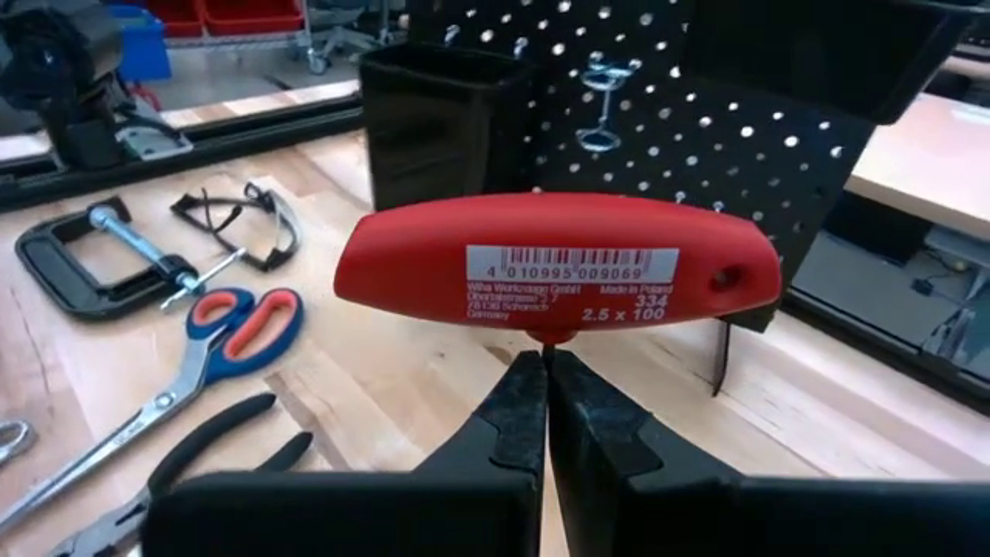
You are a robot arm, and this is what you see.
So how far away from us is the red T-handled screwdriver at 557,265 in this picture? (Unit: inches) 3.2 in
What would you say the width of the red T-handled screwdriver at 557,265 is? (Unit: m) 0.027 m
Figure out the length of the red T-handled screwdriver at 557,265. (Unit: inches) 3.0 in
